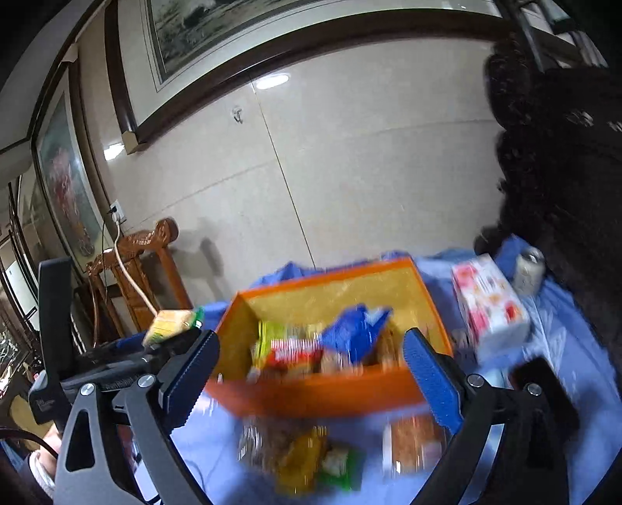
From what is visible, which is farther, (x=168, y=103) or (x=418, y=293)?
(x=168, y=103)

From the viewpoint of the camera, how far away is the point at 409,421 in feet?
0.768

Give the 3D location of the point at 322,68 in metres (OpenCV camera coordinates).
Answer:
(0.019, -0.390, 0.358)

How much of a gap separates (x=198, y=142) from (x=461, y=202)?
0.628 m

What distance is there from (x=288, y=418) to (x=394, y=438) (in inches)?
6.21

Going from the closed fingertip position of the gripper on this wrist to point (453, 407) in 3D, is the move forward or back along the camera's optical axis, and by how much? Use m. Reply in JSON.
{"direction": "back", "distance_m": 0.070}

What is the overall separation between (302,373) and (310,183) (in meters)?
0.373

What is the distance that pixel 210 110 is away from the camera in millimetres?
439

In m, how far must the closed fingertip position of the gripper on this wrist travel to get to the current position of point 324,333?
0.242

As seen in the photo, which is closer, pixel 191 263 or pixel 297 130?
pixel 297 130

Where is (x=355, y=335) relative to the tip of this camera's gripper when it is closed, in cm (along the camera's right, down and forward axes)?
(5.2, 5.0, 15.4)

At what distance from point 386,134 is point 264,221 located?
0.341 m

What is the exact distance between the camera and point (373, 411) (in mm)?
273

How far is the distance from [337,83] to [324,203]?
0.266 metres

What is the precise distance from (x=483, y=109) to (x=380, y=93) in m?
0.225

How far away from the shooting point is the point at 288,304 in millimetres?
464

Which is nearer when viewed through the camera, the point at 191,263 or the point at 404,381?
the point at 404,381

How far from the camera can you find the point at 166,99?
0.417 metres

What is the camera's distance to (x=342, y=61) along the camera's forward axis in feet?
1.123

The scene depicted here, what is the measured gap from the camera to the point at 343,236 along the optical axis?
1.784 ft

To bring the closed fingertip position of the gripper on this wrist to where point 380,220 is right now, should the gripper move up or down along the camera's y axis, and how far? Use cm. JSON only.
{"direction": "up", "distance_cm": 13.4}

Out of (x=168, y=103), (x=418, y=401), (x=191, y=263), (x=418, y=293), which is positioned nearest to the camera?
(x=418, y=401)

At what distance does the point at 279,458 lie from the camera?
0.732ft

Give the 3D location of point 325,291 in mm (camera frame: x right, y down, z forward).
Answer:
(23, 49, 441)

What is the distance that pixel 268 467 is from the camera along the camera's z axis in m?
0.213

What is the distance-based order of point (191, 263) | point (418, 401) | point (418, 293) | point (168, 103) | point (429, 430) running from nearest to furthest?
point (429, 430)
point (418, 401)
point (418, 293)
point (168, 103)
point (191, 263)

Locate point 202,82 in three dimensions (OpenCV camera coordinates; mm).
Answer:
(-248, -411, 383)
